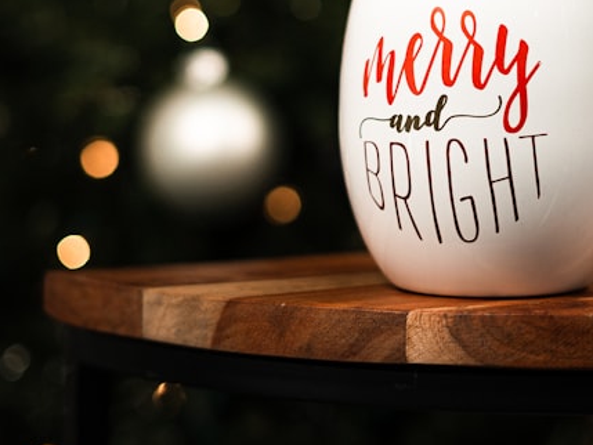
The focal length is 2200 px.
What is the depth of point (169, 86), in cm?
101.5
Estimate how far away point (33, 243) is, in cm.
108.0
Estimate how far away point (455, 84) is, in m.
0.640
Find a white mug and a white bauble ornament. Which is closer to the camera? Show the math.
White mug: at (505, 115), depth ≈ 63.8 cm
White bauble ornament: at (208, 141), depth ≈ 98.2 cm
Compare the depths: 63.8 < 98.2
Answer: white mug
